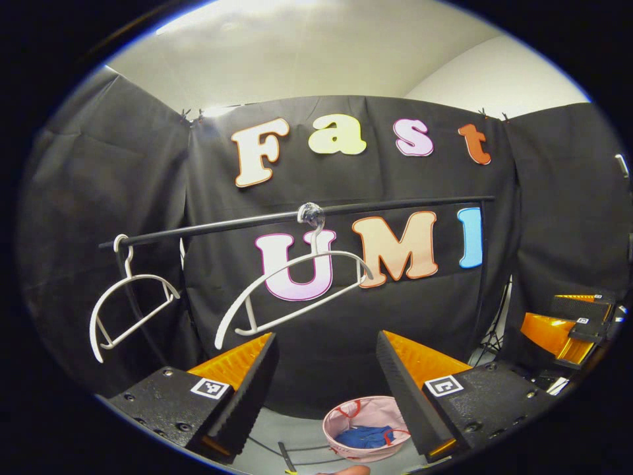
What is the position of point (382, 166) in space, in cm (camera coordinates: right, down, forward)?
(25.5, -31.5, 75.0)

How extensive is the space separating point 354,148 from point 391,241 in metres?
0.432

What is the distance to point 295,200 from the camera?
30.91 inches

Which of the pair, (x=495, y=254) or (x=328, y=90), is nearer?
(x=495, y=254)

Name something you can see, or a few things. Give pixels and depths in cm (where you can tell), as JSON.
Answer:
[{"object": "black rail", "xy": [366, 207], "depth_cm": 34.5}, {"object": "blue clothes", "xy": [370, 436]}, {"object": "pink laundry hamper", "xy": [345, 416]}]

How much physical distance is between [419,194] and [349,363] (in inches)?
33.46

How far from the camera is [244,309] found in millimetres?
761

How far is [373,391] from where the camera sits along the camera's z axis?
74.9 cm

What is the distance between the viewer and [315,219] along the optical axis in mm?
335

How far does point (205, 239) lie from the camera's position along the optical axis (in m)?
0.776

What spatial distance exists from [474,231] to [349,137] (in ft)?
2.202

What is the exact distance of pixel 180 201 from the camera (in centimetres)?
73.0

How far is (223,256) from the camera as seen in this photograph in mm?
781

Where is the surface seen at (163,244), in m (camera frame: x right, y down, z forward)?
(-0.577, 0.026, 0.644)

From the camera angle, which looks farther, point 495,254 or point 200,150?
point 200,150

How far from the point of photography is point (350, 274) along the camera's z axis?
768 millimetres

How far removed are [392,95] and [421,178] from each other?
0.575m

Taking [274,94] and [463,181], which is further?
[274,94]
